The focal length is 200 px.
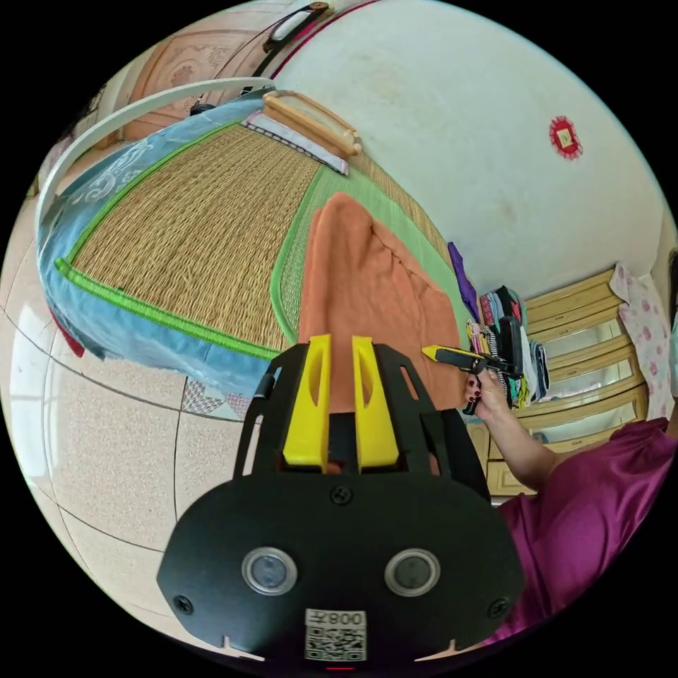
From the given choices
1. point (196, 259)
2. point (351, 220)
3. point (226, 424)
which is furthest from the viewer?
point (226, 424)

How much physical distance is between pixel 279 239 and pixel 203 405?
91.4cm

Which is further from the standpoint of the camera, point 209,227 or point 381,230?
point 381,230

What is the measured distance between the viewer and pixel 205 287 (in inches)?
10.98

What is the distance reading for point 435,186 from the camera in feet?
3.74

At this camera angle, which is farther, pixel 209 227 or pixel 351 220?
pixel 351 220

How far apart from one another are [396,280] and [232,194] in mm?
549

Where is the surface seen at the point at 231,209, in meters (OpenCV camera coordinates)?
(-0.240, -0.298, 0.332)

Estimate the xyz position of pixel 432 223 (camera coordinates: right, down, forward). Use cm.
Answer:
(81.4, -108.9, 145.8)

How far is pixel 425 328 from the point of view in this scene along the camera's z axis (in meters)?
0.67

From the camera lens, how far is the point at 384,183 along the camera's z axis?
0.99 meters

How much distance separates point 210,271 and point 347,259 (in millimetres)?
323

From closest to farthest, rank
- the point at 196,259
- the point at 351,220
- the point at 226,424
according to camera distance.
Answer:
the point at 196,259
the point at 351,220
the point at 226,424

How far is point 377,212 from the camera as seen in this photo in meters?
0.80

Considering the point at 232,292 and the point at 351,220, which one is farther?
the point at 351,220

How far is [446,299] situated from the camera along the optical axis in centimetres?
87.1

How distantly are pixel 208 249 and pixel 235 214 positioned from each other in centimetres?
12.0

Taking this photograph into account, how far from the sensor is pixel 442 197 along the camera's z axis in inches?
47.63

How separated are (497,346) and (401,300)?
1.00m

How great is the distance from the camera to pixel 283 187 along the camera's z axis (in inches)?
17.83

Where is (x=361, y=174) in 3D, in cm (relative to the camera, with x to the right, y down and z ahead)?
(11.1, -92.0, 82.1)

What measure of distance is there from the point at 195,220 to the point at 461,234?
6.755ft

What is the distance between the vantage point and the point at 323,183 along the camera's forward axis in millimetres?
581
